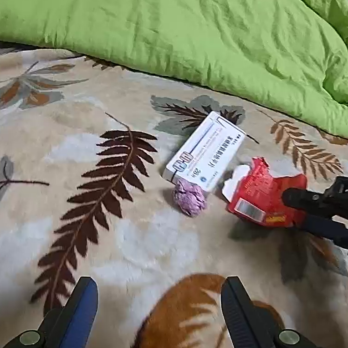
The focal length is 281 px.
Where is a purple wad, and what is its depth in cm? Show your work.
Pixel: (189, 199)
Edge pixels: (174, 192), (205, 205)
Span in pixels = √((205 - 174)² + (205 - 192)²) = 34 px
Real span ≈ 3.2 cm
Distance = focal length × real span / span in pixels = 281 × 3.2 / 34 = 26.4 cm
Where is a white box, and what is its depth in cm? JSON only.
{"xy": [205, 153], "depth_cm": 29.0}
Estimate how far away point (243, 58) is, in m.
0.46
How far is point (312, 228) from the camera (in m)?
0.26
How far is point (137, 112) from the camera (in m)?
0.34
